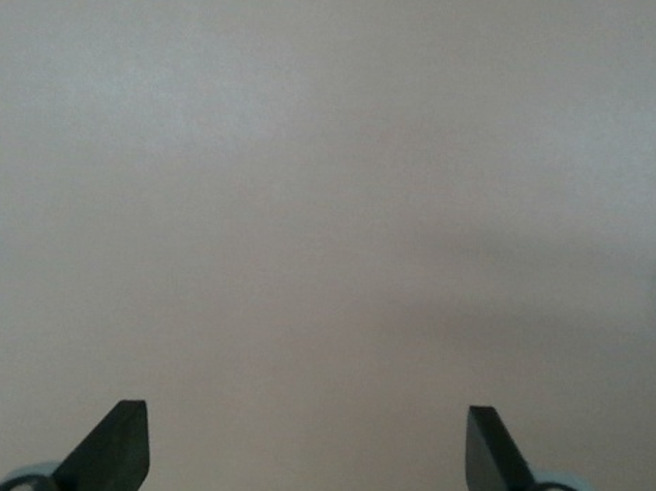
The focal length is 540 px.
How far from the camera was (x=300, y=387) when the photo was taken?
2.162 ft

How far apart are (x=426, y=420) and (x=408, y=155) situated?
32.1cm

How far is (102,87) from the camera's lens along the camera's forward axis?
0.61 meters

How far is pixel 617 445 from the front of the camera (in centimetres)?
66.1

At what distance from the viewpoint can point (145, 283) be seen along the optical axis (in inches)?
25.38

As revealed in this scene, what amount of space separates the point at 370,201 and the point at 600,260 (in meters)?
0.28

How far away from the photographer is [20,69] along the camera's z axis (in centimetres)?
60.9

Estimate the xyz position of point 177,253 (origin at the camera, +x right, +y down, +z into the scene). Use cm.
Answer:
(-17.5, 0.9, 63.8)

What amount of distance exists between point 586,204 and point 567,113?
10.7 cm

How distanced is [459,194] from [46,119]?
1.575ft

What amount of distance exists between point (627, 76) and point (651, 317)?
0.29m

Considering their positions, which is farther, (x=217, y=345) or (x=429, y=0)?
(x=217, y=345)

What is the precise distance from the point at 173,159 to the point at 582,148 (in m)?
0.47

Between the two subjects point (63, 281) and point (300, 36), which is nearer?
point (300, 36)

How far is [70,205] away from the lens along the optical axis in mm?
632

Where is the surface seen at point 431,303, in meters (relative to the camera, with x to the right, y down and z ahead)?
(0.123, 0.068, 0.639)

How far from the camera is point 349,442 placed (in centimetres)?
66.8

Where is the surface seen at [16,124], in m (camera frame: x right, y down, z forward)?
(-0.356, -0.138, 0.619)

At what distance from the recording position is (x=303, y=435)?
669 millimetres

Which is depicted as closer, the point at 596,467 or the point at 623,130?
the point at 623,130

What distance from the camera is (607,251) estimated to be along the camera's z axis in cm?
62.6
